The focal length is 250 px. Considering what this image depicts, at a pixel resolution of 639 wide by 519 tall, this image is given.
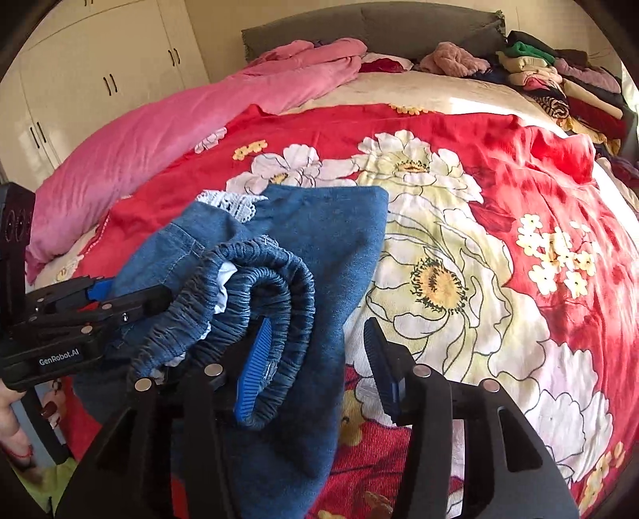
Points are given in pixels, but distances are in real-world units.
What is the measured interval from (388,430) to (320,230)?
0.421 ft

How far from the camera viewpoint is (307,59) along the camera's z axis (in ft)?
3.018

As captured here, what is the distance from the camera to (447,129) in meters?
0.261

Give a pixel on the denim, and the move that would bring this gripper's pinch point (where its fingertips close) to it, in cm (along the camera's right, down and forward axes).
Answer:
(340,240), offset (1.3, -5.1, 2.5)

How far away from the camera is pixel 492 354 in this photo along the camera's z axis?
0.109m

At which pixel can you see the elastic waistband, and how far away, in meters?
(276, 288), 0.117 meters

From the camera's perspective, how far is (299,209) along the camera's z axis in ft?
0.605

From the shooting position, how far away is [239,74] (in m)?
0.820

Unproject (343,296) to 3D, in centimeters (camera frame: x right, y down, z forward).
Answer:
(1.4, 1.8, 12.7)

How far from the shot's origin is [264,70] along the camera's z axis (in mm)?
849

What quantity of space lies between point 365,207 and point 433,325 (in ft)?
0.303

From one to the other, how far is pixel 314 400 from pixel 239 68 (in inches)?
112.36

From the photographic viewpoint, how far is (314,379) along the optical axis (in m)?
0.104

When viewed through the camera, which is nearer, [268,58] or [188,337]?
[188,337]

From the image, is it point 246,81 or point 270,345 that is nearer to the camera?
point 270,345

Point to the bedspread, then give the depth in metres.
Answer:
[499, 168], 0.226 metres

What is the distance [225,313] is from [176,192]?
0.933ft

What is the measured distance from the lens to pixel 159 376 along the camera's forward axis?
8.8 centimetres

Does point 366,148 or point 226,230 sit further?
point 366,148

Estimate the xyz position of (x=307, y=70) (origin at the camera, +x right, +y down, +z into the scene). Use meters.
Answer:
(-0.035, -0.694, 0.687)
